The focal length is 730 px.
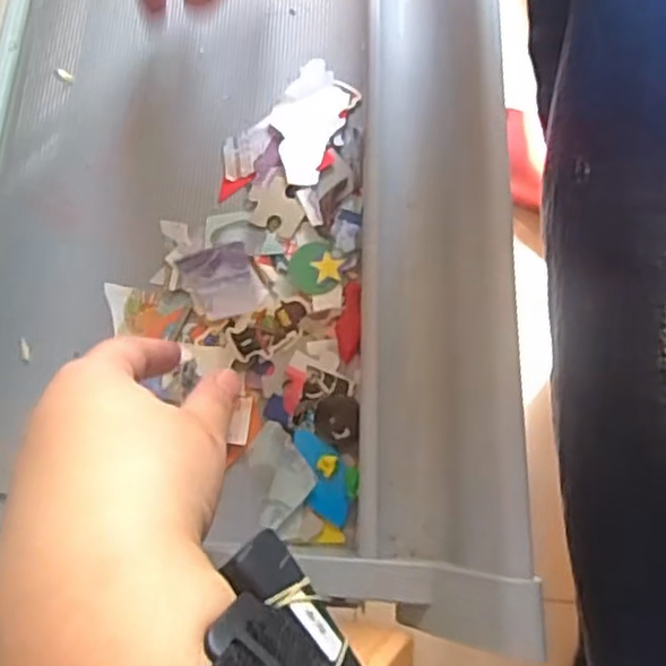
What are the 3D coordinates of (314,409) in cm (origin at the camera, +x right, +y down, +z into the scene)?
(-1.0, 3.6, 38.4)

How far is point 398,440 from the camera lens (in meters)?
0.36

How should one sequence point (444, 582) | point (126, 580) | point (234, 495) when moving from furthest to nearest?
point (234, 495), point (444, 582), point (126, 580)

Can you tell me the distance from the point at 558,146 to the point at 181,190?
8.36 inches

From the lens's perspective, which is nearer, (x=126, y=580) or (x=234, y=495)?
(x=126, y=580)

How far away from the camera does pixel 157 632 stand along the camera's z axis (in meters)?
0.19

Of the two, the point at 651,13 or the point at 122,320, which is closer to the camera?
the point at 651,13

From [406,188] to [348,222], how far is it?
4.1 centimetres

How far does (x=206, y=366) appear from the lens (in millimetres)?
391

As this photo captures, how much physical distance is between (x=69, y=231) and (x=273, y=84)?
5.83 inches

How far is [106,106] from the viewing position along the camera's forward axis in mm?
433

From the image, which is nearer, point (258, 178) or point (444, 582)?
point (444, 582)

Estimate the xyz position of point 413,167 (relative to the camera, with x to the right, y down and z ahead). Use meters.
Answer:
(0.042, -0.088, 0.376)

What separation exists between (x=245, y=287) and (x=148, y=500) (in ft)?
0.63

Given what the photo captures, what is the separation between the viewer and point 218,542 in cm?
38.2

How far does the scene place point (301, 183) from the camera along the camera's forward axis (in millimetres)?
402

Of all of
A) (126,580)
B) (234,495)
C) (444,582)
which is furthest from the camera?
(234,495)

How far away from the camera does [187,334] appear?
0.40 meters

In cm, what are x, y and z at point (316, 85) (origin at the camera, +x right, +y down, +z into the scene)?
(-1.1, -14.9, 41.9)

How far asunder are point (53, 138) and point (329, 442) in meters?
0.25

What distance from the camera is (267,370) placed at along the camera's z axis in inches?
15.43

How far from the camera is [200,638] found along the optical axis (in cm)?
19.6

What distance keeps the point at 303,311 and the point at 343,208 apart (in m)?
0.06
